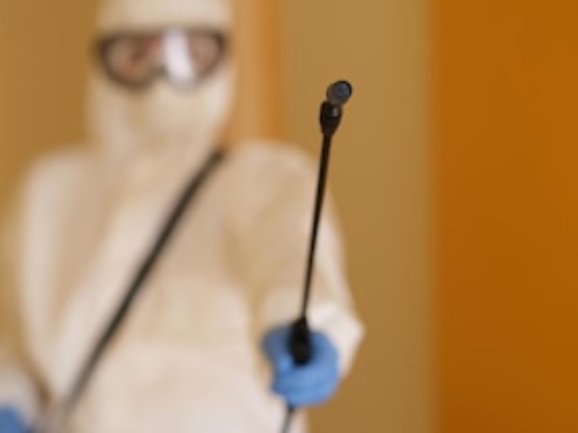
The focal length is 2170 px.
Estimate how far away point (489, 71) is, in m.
2.082
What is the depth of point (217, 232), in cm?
288.3
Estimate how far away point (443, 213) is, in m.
2.137
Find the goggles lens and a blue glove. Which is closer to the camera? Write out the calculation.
Goggles lens: at (161, 57), depth ≈ 293.8 cm
Blue glove: at (304, 375), depth ≈ 240.2 cm
Comparison: 240.2 < 293.8
Closer to the camera: blue glove
